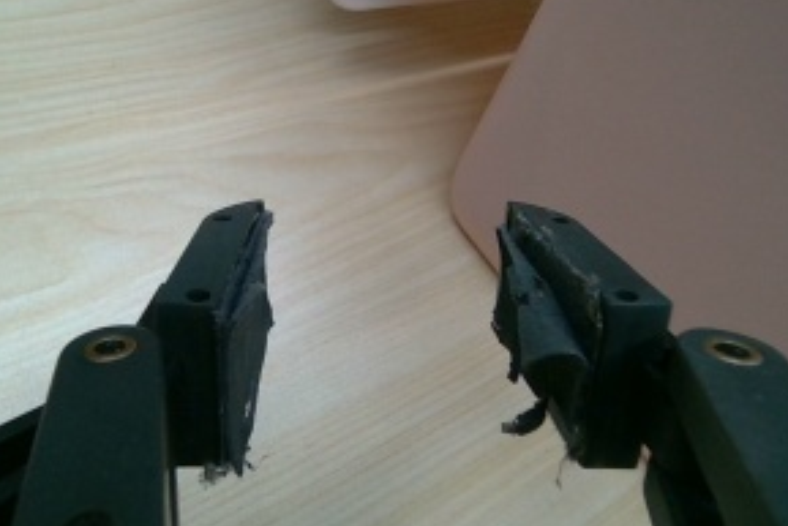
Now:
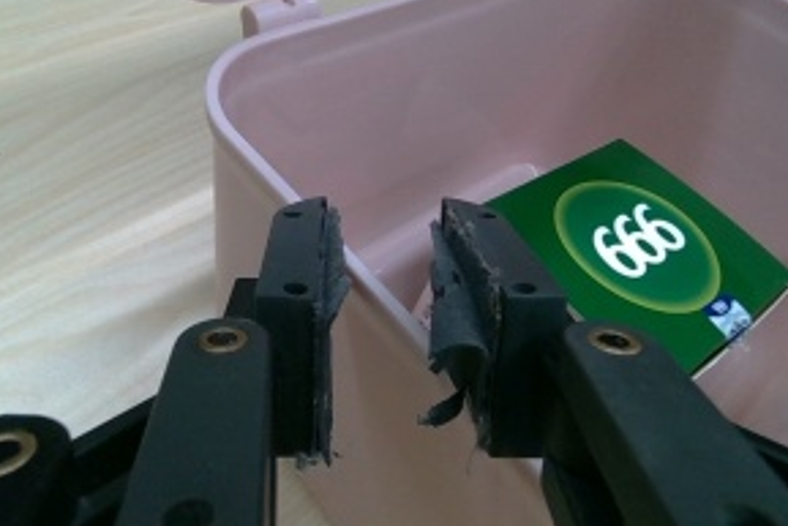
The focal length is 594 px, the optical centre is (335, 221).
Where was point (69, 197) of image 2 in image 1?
[292, 42]
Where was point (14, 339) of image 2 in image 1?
[250, 148]
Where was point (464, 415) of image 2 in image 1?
on the gripper
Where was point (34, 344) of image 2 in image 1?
[269, 157]
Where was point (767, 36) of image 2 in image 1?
out of view
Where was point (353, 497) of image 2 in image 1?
hidden
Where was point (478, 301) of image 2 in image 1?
on the gripper
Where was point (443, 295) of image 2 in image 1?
on the gripper
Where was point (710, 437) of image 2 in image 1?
on the gripper
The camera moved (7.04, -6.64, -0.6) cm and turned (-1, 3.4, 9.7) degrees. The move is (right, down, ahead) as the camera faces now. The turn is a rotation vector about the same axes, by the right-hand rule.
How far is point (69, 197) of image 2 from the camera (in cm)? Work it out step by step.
Match in image 1: (292, 42)
Lens distortion: small
With the camera's turn undone = (292, 42) rotated by (1, -3.4, -9.7) degrees = (225, 42)
Disparity in x = 225 - 69 = 156 px
Pixels from centre = 225 - 335 = -110 px
Depth = (focal length * move right - pixels from centre * move ahead) / disparity = (594 * 7.04 - (-110) * (-0.6)) / 156 = (4181.76 - 66) / 156 = 4115.76 / 156 = 26.4 cm
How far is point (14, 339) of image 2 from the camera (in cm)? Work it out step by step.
Match in image 1: (250, 148)
Lens distortion: small
With the camera's turn undone = (250, 148) rotated by (1, -3.4, -9.7) degrees = (201, 155)
Disparity in x = 201 - 14 = 187 px
Pixels from centre = 201 - 335 = -134 px
Depth = (focal length * move right - pixels from centre * move ahead) / disparity = (594 * 7.04 - (-134) * (-0.6)) / 187 = (4181.76 - 80.4) / 187 = 4101.36 / 187 = 21.9 cm
